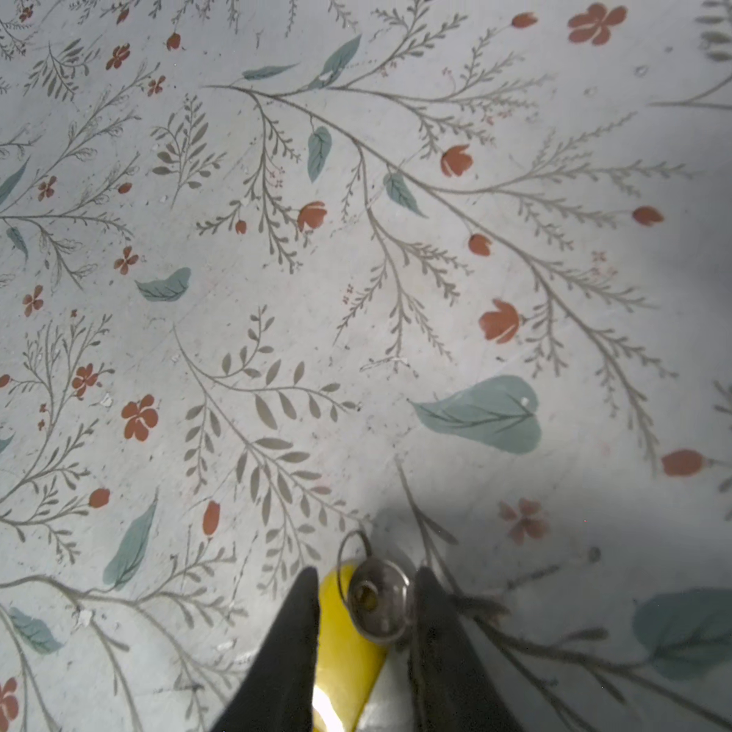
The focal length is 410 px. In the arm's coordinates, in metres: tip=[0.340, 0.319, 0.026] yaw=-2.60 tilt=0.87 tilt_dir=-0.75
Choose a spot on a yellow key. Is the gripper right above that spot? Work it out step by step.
Yellow key: pixel (340, 633)
Where the gripper would land: (372, 585)
Gap right in the image: about -0.010 m
Gap up in the image: about -0.010 m
Image right, in the arm's axes = (cos(yaw), sin(yaw)) = (cos(-2.60), sin(-2.60)) = (-0.857, -0.516)
Image up, in the arm's axes = (-sin(yaw), cos(yaw)) = (0.516, -0.857)
Move = gap right * image right + gap up * image up = -0.010 * (-0.857, -0.516) + (-0.010) * (0.516, -0.857) = (0.003, 0.014) m
Target = tip + move = (0.340, 0.319) + (0.003, 0.014) = (0.343, 0.333) m
Distance to move = sqrt(0.003^2 + 0.014^2) = 0.014 m
Lined up (within 0.02 m)? 0.014 < 0.02, so yes
